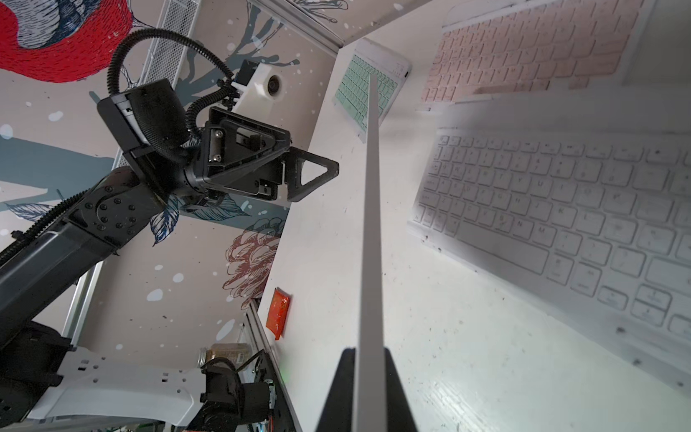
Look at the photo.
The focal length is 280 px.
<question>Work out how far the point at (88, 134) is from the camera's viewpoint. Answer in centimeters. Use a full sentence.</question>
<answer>Along the camera's viewing axis, the point at (88, 134) is 62.1 cm out.</answer>
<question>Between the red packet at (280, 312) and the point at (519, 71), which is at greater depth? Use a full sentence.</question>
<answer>Comparing how far the red packet at (280, 312) and the point at (519, 71) are from the camera, the farther is the red packet at (280, 312).</answer>
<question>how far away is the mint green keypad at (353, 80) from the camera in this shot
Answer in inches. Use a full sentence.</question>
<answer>The camera is separated from the mint green keypad at (353, 80) by 24.1 in.</answer>
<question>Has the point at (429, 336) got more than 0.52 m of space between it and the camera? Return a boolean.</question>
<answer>False</answer>
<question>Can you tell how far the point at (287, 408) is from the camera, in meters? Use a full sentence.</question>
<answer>Relative to the camera, the point at (287, 408) sits at a depth of 0.538 m.</answer>
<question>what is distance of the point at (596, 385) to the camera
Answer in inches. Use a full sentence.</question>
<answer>The distance from the camera to the point at (596, 385) is 7.6 in.</answer>
